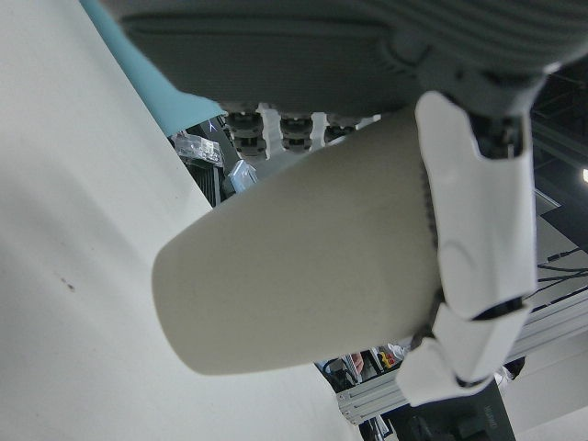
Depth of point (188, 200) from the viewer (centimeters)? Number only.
49.6
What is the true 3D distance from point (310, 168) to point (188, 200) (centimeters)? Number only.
39.8
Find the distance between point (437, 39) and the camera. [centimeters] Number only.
6.2
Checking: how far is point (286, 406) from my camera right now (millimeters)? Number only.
503
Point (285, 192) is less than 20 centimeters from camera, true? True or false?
true
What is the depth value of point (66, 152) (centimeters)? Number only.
30.1
